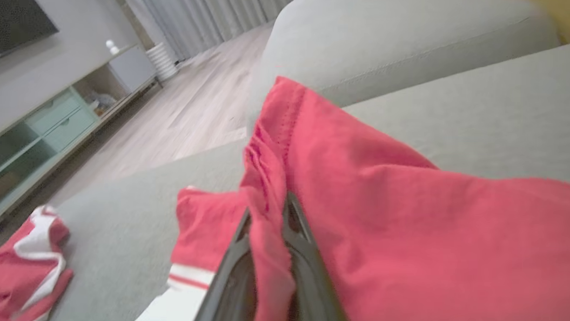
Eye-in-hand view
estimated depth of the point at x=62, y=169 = 2054 mm
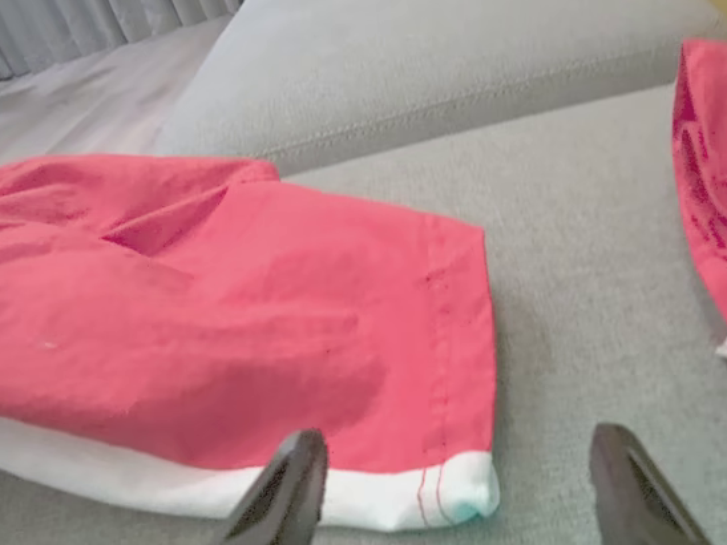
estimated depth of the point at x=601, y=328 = 185 mm
